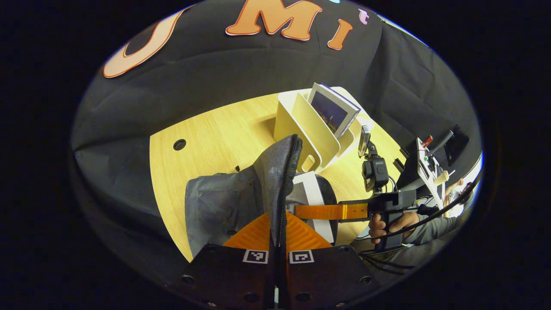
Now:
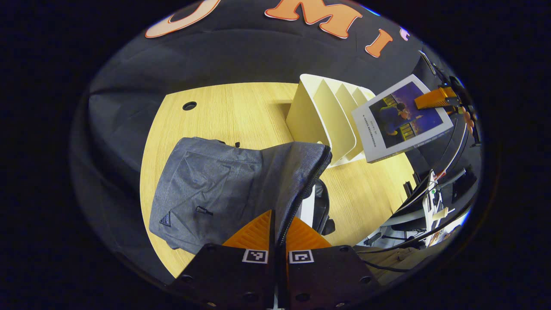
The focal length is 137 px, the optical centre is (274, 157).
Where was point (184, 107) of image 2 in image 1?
[175, 147]
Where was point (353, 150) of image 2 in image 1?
[341, 150]
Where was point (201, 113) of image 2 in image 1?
[193, 149]
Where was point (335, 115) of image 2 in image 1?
[316, 126]
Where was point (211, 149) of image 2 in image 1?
[217, 182]
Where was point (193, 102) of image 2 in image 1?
[181, 140]
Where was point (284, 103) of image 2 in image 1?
[267, 119]
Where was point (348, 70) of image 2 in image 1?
[316, 70]
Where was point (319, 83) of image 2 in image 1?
[295, 98]
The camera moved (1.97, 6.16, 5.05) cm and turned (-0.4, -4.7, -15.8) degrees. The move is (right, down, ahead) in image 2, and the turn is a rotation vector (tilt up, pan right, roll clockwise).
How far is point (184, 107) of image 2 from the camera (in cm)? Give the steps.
In image 1: (175, 147)
Lens distortion: too large to triangulate
Estimated depth ≈ 38.8 cm
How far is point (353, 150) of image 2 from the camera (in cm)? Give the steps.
In image 1: (341, 150)
Lens distortion: too large to triangulate
Estimated depth ≈ 37.6 cm
